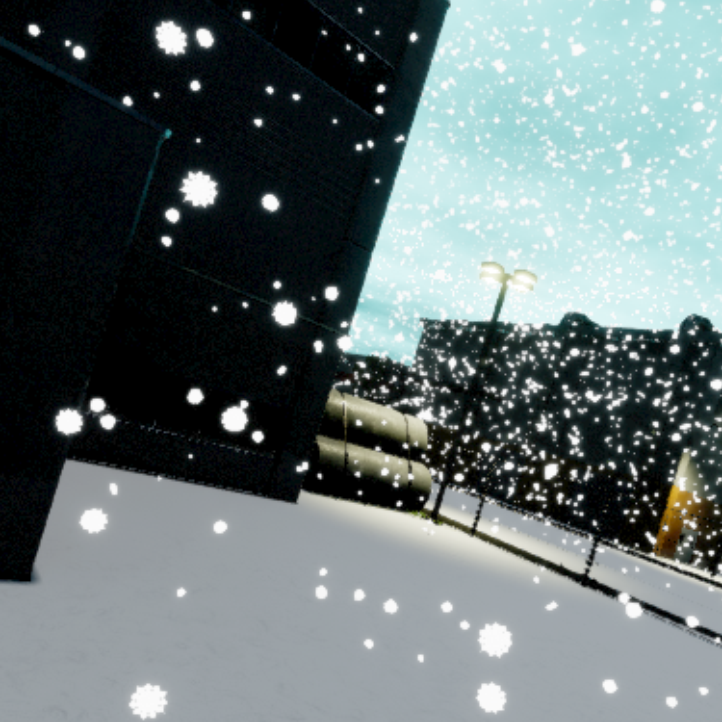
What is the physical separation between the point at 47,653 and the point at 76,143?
16.0 ft

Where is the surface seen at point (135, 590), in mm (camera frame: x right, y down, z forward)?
(-2679, 2768, 7109)

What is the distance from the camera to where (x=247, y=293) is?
1618 centimetres

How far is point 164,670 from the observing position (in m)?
5.29

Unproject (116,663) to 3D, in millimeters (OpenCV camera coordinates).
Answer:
(-2159, 2696, 5197)

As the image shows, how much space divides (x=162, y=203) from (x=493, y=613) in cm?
1175

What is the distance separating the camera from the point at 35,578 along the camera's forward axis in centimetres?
659

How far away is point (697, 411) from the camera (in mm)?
41233

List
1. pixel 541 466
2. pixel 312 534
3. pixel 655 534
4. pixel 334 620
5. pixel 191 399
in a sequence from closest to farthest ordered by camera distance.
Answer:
pixel 191 399 < pixel 334 620 < pixel 312 534 < pixel 655 534 < pixel 541 466

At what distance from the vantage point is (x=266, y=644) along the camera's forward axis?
6.60 metres

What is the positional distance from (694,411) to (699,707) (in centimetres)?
3672

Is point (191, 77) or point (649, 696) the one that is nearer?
point (649, 696)

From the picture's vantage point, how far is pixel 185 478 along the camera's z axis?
51.9ft

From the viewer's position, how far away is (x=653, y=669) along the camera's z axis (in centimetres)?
1051

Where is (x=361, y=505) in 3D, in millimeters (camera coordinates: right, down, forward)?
(20, 5291, 21554)

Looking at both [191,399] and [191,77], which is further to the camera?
[191,77]

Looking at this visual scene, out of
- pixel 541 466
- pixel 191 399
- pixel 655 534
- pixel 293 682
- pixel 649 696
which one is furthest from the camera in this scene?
pixel 541 466

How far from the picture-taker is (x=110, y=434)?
14741 mm

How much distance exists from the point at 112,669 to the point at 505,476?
5072 cm

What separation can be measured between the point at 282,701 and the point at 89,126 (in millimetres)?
5947

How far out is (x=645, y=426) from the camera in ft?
145

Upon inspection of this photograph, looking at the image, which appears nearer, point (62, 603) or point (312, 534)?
point (62, 603)

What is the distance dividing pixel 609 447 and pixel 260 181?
3797 centimetres
